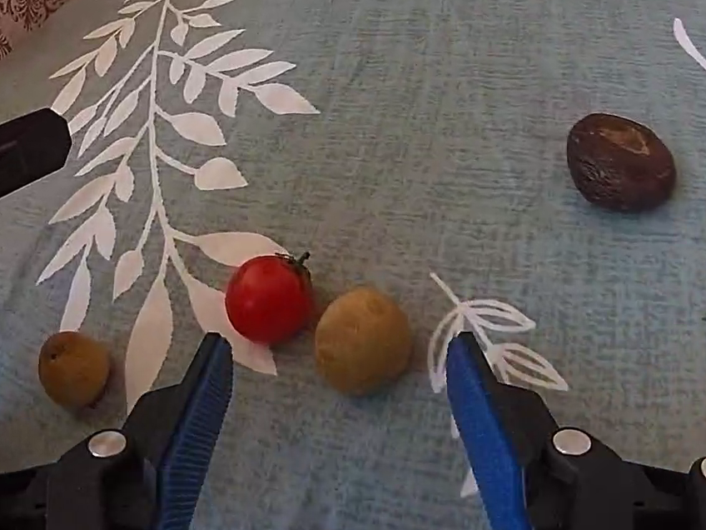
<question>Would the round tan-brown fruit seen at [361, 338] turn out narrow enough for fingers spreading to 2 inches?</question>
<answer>Yes.</answer>
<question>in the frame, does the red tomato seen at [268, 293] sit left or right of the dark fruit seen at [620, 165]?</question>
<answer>Left.</answer>
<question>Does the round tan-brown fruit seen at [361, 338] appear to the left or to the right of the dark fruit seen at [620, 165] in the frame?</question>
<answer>Left.</answer>
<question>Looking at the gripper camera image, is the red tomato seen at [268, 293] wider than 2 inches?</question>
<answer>No.</answer>
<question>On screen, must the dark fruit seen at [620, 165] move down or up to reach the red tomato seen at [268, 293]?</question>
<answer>Down.</answer>
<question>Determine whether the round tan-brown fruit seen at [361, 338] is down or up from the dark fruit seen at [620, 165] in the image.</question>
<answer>Down.</answer>
